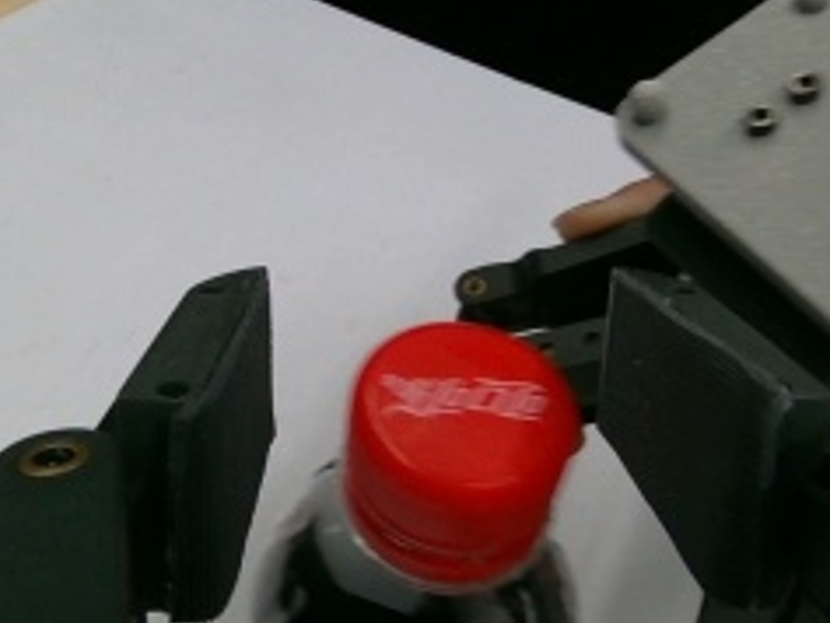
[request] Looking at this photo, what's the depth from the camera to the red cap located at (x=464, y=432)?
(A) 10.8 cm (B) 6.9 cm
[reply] (A)
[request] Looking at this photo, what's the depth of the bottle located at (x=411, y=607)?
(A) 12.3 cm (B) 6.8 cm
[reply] (A)
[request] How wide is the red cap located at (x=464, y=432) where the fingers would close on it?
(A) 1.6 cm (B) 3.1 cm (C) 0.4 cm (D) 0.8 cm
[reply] (B)
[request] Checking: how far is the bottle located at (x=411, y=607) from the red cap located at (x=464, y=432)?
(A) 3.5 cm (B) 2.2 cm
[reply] (A)
